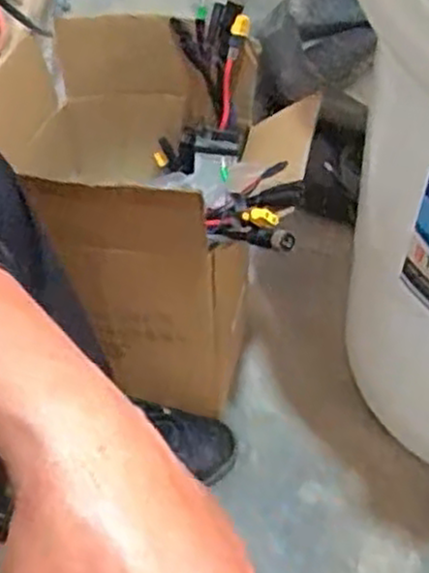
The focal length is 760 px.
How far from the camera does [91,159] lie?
751mm

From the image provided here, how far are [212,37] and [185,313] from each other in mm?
230

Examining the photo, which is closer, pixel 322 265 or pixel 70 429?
pixel 70 429

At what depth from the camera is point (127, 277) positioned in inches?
24.09

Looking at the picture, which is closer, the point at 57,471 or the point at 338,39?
the point at 57,471

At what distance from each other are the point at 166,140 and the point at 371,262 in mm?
381

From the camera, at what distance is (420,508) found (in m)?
0.780

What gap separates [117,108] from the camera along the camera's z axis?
2.342ft

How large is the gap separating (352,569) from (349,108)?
1.963ft

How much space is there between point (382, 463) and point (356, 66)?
65.4 centimetres

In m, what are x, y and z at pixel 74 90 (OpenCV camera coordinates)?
(-0.129, -0.180, 0.702)

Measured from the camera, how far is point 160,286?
0.616 metres

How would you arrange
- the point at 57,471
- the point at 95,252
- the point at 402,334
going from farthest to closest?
1. the point at 402,334
2. the point at 95,252
3. the point at 57,471

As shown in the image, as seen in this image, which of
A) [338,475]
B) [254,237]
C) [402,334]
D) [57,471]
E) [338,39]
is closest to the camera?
[57,471]

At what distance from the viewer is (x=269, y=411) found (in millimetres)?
832

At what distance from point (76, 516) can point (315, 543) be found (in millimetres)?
548

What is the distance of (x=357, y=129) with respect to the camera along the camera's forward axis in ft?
3.269

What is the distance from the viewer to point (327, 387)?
0.868 meters

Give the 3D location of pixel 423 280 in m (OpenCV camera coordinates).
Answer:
(0.163, -0.005, 0.588)

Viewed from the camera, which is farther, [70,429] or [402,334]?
[402,334]

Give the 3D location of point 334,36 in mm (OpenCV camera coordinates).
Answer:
(191, -397, 1193)

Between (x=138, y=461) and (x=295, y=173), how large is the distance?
32.4cm

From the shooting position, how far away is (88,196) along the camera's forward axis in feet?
1.805
